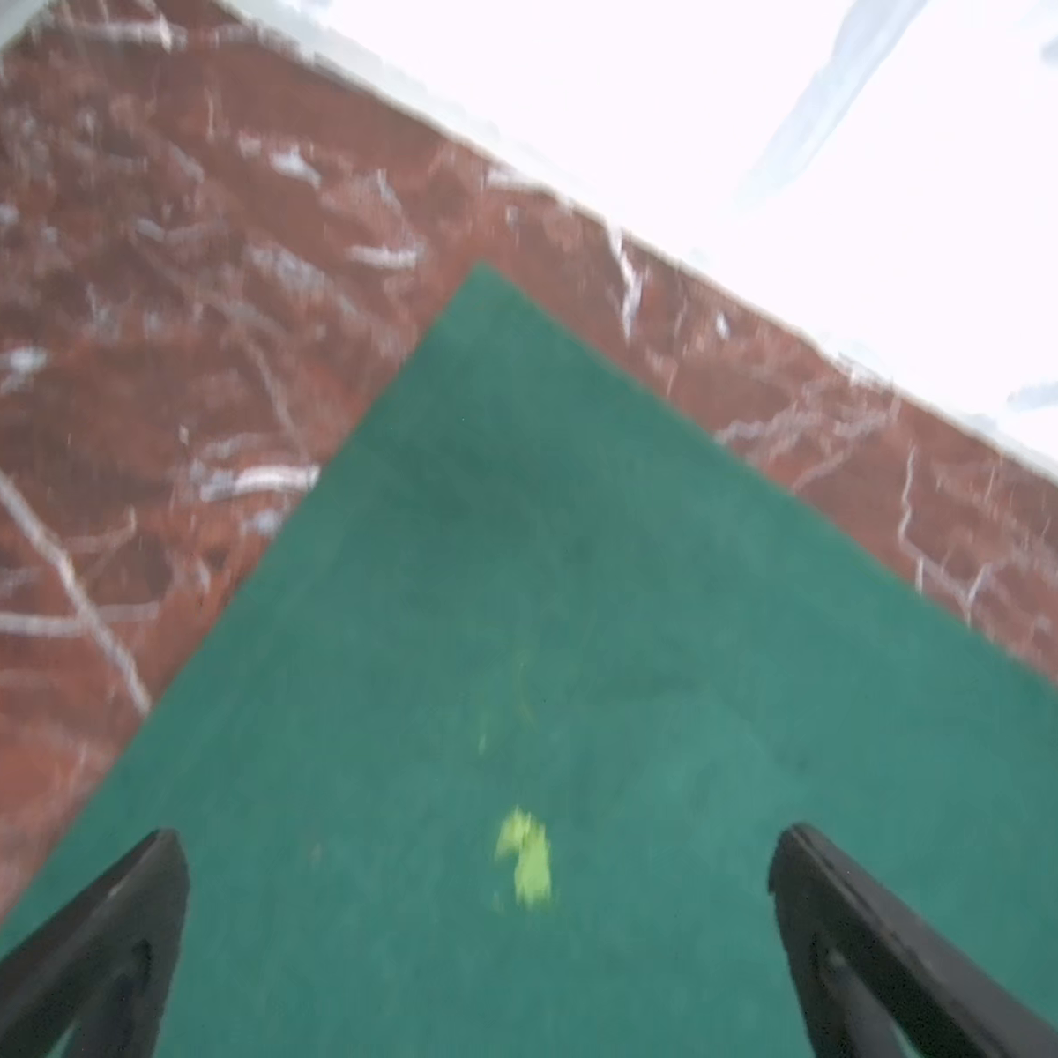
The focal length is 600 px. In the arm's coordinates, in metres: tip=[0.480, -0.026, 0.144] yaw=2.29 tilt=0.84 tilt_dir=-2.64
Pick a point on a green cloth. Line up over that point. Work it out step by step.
Green cloth: pixel (546, 619)
Where the gripper would land: (388, 809)
Offset right in the image ≈ 0.062 m
Offset up in the image ≈ 0.066 m
Image right, in the arm's axes = (cos(yaw), sin(yaw)) = (cos(2.29), sin(2.29)) = (-0.659, 0.752)
Image up, in the arm's axes = (-sin(yaw), cos(yaw)) = (-0.752, -0.659)
Move = offset right × image right + offset up × image up = 0.062 × (-0.659, 0.752) + 0.066 × (-0.752, -0.659) = (-0.090, 0.003) m
New position = tip + move = (0.480, -0.026) + (-0.090, 0.003) = (0.390, -0.023) m
Distance to move = √((-0.090)² + 0.003²) = 0.090 m
Already lined up (within 0.02 m)? 0.090 ≥ 0.02, so no
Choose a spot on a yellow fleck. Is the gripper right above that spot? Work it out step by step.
Yellow fleck: pixel (522, 839)
Where the gripper would land: (388, 809)
Offset right in the image ≈ 0.050 m
Offset up in the image ≈ -0.011 m
Image right, in the arm's axes = (cos(yaw), sin(yaw)) = (cos(2.29), sin(2.29)) = (-0.659, 0.752)
Image up, in the arm's axes = (-sin(yaw), cos(yaw)) = (-0.752, -0.659)
Move = offset right × image right + offset up × image up = 0.050 × (-0.659, 0.752) + (-0.011) × (-0.752, -0.659) = (-0.025, 0.045) m
New position = tip + move = (0.480, -0.026) + (-0.025, 0.045) = (0.455, 0.019) m
Distance to move = √((-0.025)² + 0.045²) = 0.051 m
Lined up (within 0.02 m)? 0.051 ≥ 0.02, so no
